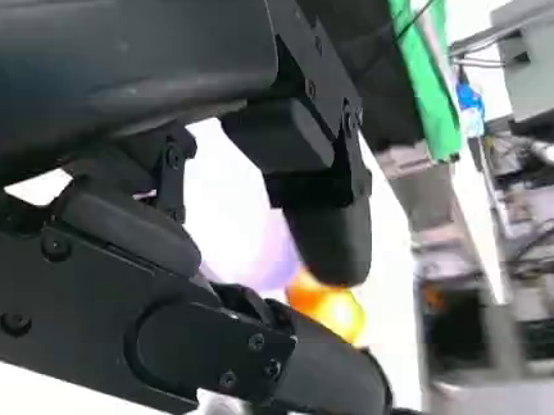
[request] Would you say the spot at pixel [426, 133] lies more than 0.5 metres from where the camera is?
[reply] Yes
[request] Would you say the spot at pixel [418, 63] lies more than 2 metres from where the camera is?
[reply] No
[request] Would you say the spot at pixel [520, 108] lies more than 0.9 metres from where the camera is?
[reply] Yes
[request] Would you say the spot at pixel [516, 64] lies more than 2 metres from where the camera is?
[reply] No
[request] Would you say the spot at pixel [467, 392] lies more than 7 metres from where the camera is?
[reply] No
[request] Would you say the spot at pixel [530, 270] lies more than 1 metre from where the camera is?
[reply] Yes
